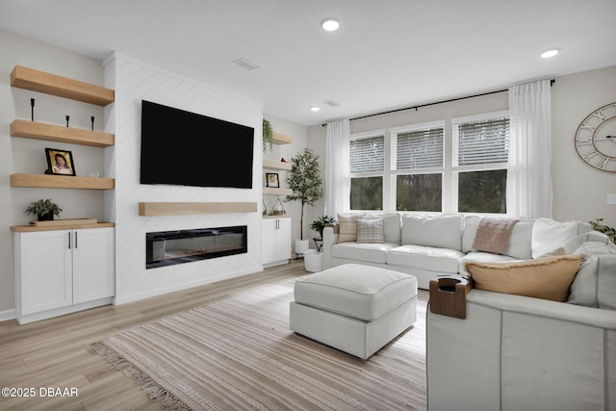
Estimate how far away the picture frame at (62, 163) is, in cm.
307.6
